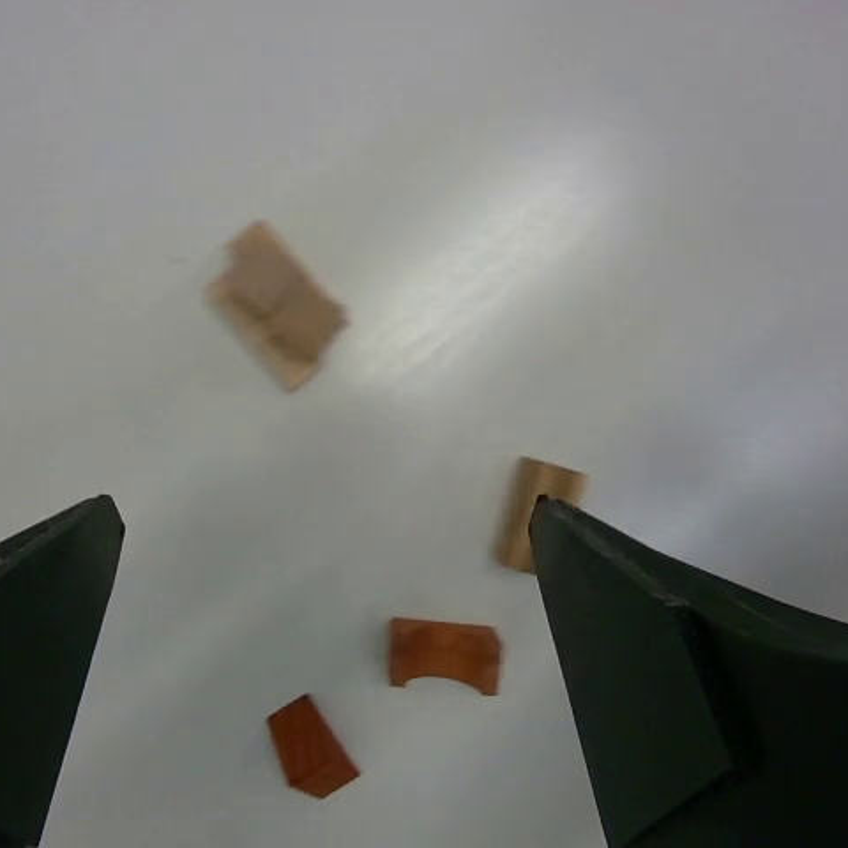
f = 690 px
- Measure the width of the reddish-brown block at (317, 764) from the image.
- 3.2 cm
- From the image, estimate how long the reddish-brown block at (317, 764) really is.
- 5.6 cm
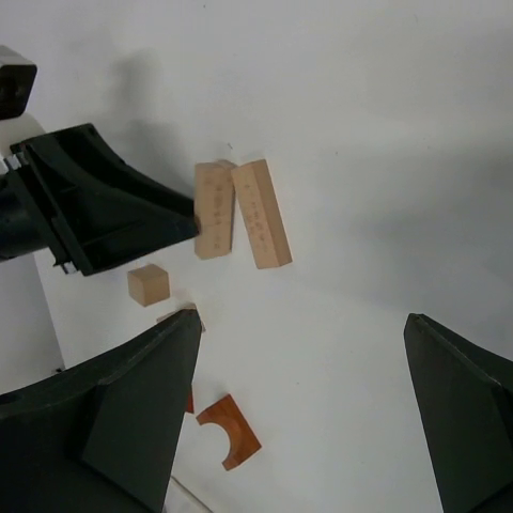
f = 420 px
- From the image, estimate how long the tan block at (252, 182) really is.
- 7.4 cm
